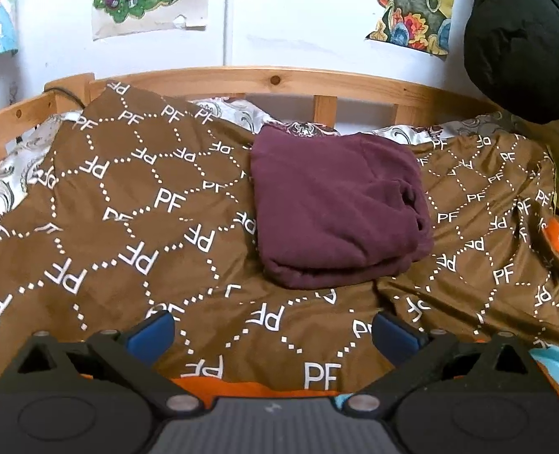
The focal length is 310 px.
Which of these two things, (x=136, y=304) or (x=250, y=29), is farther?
(x=250, y=29)

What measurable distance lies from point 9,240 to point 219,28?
55.8 centimetres

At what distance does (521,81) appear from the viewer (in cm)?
37.4

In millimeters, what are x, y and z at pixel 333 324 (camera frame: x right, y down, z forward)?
(51, 92, 282)

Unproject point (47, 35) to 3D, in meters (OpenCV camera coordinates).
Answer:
(-0.516, -0.440, 0.448)

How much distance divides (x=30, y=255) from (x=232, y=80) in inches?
18.92

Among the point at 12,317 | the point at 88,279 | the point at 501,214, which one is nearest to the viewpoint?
the point at 12,317

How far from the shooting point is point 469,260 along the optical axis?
14.14 inches

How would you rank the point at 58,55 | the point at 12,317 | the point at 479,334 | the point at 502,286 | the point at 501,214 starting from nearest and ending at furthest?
the point at 12,317 < the point at 479,334 < the point at 502,286 < the point at 501,214 < the point at 58,55

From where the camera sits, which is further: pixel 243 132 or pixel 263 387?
pixel 243 132

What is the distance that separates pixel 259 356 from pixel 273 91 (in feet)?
1.650

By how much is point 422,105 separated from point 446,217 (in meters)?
0.350

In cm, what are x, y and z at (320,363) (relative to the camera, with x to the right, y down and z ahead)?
(3.5, 11.6, 24.5)

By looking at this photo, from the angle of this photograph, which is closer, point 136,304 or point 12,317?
point 12,317

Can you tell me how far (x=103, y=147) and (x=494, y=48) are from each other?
2.057 feet

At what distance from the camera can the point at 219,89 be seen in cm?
55.6

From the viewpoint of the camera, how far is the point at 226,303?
27.9 cm

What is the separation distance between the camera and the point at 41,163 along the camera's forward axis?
0.926ft

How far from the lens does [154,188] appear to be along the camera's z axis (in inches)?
13.49

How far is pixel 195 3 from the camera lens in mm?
504

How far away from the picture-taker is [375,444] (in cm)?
4.4

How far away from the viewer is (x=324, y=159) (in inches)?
16.60

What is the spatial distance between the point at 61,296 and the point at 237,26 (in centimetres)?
59.4
